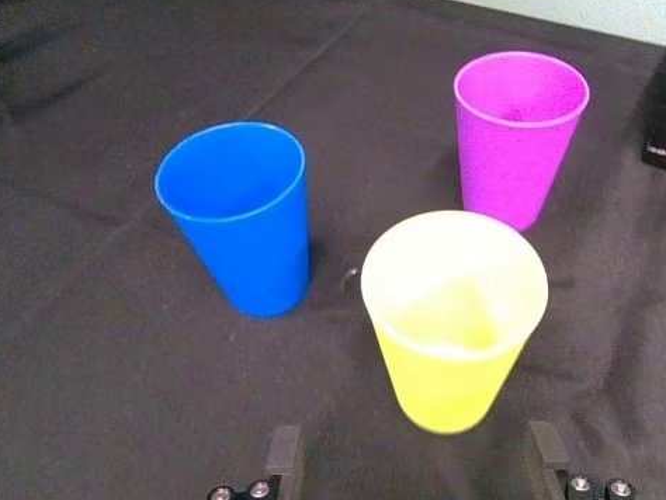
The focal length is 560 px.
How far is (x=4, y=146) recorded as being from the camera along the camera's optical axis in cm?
40.9

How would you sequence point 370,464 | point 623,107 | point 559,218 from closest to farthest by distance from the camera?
point 370,464
point 559,218
point 623,107

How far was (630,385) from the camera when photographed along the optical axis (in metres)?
0.239

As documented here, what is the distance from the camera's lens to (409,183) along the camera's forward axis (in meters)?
0.342

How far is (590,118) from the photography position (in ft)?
1.202

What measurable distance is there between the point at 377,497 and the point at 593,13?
0.673m

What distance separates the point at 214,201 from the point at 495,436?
0.169 m

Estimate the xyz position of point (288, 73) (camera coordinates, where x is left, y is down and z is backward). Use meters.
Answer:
(0.034, -0.137, -0.438)

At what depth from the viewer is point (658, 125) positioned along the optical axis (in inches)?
12.30

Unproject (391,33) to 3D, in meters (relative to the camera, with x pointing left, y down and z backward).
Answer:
(-0.049, -0.182, -0.465)

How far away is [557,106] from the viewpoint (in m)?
0.280

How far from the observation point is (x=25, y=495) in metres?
0.240

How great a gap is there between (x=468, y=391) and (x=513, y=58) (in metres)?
0.179

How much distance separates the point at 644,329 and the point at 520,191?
0.091 m

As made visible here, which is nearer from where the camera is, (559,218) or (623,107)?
(559,218)

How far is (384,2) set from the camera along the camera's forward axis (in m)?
0.501

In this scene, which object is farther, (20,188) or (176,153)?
(20,188)

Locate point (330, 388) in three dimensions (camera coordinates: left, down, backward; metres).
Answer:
(0.001, 0.064, -0.256)

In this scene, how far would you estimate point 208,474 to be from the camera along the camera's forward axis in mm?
236

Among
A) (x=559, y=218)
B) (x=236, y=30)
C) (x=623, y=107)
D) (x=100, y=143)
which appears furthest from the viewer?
(x=236, y=30)

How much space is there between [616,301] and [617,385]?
49mm

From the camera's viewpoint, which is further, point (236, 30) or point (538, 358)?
point (236, 30)

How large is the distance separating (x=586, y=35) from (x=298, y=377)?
36.4cm
